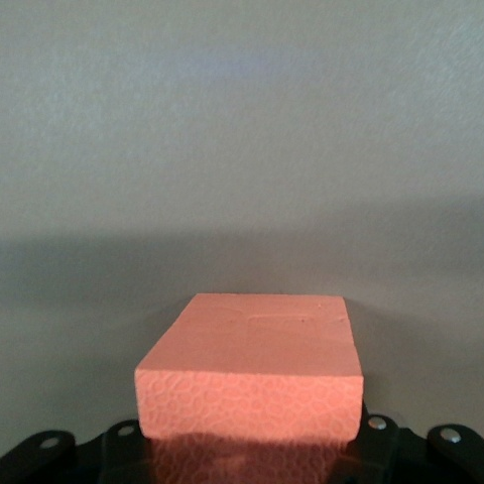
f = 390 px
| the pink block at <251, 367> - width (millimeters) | 58 |
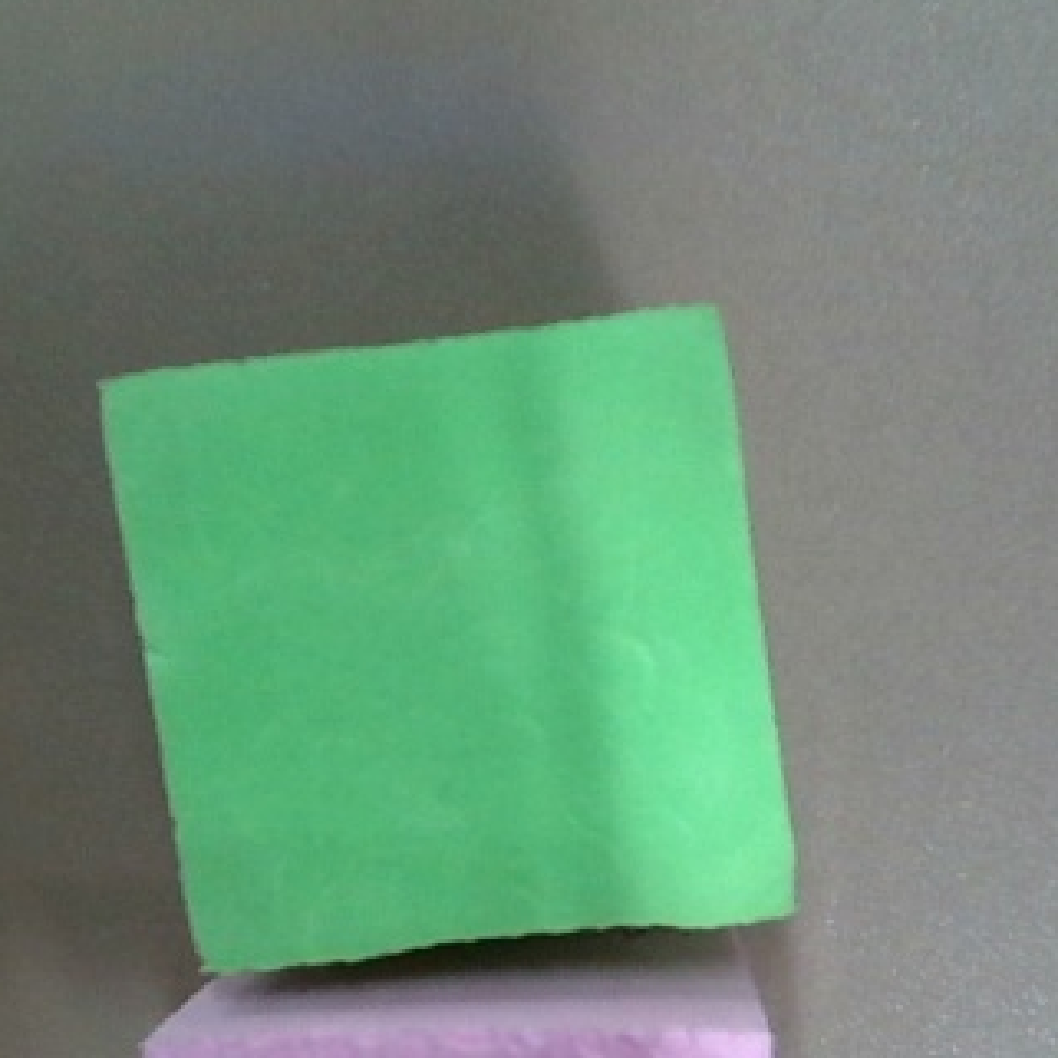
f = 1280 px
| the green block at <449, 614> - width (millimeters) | 58 |
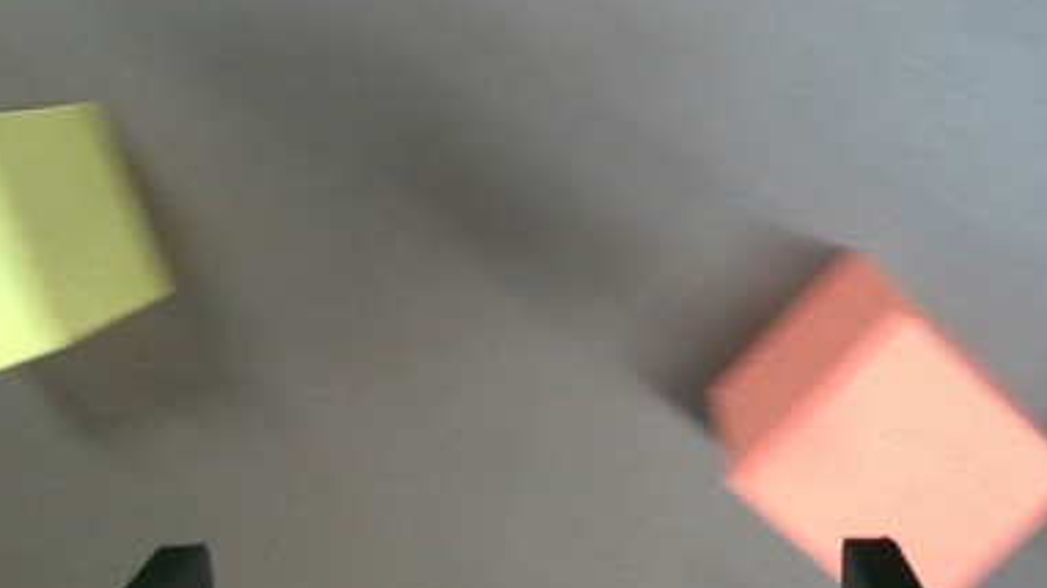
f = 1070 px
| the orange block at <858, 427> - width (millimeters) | 58 |
